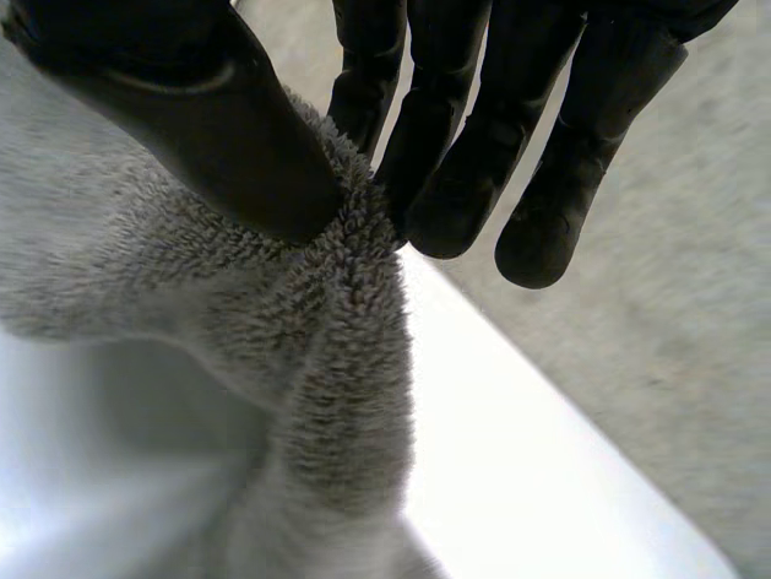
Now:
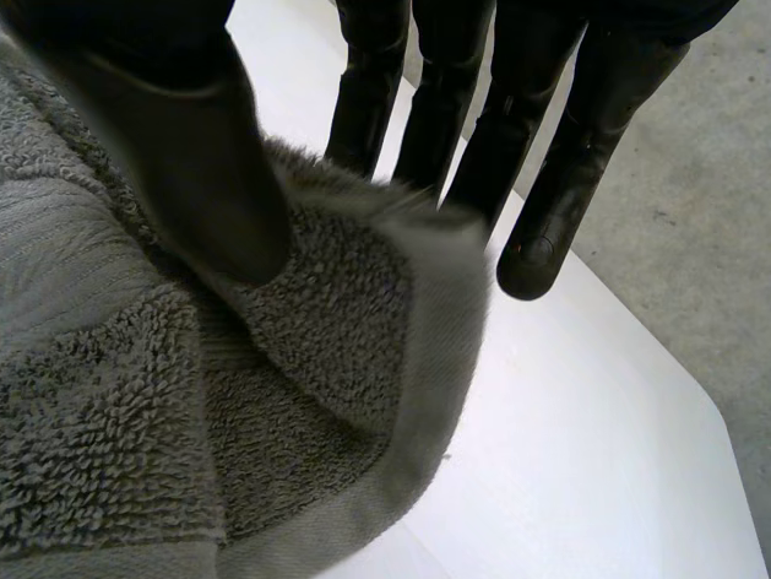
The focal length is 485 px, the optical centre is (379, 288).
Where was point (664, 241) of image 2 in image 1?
[662, 405]
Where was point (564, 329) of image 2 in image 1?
[570, 510]
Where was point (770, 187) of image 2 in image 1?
[750, 363]
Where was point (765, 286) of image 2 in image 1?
[761, 453]
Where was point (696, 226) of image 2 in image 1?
[690, 394]
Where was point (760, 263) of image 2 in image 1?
[753, 431]
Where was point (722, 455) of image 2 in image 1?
out of view
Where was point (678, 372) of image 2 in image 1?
[690, 535]
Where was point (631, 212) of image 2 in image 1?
[630, 379]
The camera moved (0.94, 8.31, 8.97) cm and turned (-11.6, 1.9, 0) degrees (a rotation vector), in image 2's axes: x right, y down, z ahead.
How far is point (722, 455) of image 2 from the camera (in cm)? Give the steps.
Same point in image 1: out of view, so can't triangulate
Estimated depth: about 49.8 cm
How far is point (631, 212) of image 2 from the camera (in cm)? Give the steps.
Same point in image 1: (630, 379)
Lens distortion: small
With the camera's turn undone = (630, 379) rotated by (11.6, -1.9, 0) degrees = (606, 279)
Disparity in y = 279 - 212 = 67 px
Pixels from centre = 279 - 288 = -9 px
Depth = (focal length * move down - pixels from centre * move ahead) / disparity = (485 * 8.31 - (-9) * 8.97) / 67 = (4030.35 - (-80.73)) / 67 = 4111.08 / 67 = 61.4 cm
